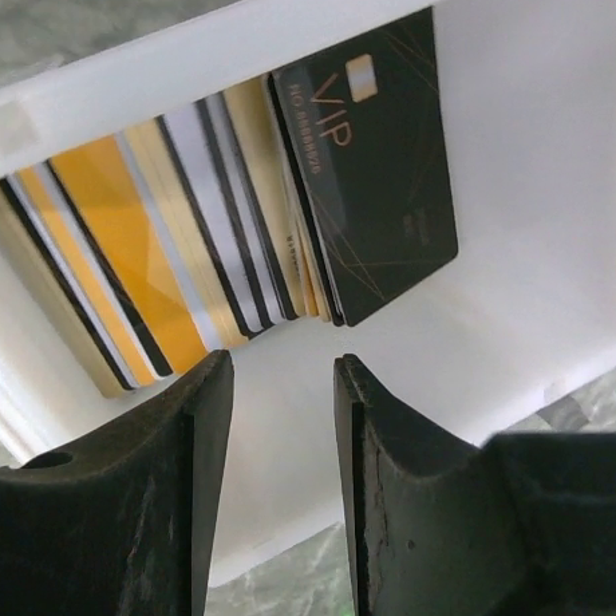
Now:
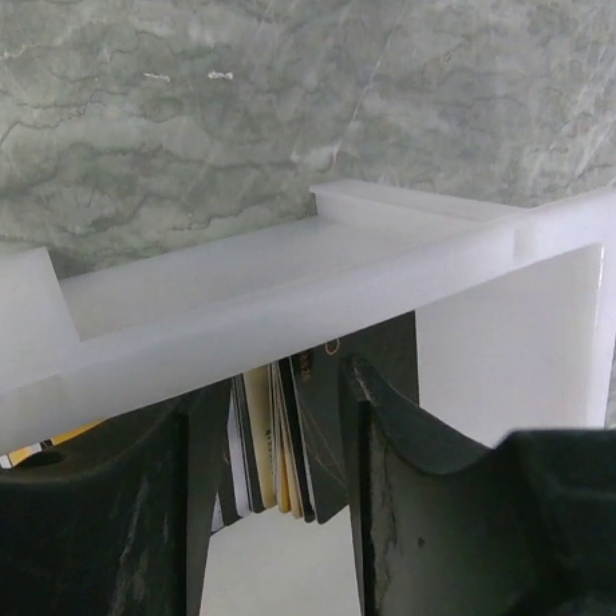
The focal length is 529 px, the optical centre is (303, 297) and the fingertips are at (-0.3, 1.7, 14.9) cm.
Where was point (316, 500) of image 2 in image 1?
[343, 304]
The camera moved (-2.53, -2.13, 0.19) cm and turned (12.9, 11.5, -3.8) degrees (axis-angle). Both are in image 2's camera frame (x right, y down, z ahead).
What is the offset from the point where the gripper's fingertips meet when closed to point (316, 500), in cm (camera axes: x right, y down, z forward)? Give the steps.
Match in image 1: (343, 304)
Lens distortion: small
Corrected for the turn = (343, 304) rotated by (-12.9, -11.5, 3.8) degrees = (231, 425)
Shift in x = 231 - 316 = -85 px
Pixels from centre = 231 - 303 = -72 px
Depth = (focal length * move right - pixels from centre * move ahead) / shift = (529 * (-2.53) - (-72) * 0.19) / (-85) = (-1338.37 - (-13.68)) / (-85) = -1324.69 / (-85) = 15.6 cm
Right of the camera = (x - centre x) * depth / focal length = (316 - 303) * 15.6 / 529 = 0.4 cm
Down from the camera = (y - centre y) * depth / focal length = (500 - 297) * 15.6 / 529 = 6.0 cm
Offset = (right, down, depth) - fingertips = (0.4, 6.0, 15.6) - (-0.3, 1.7, 14.9) = (0.7, 4.3, 0.7) cm
Between the fingers? no
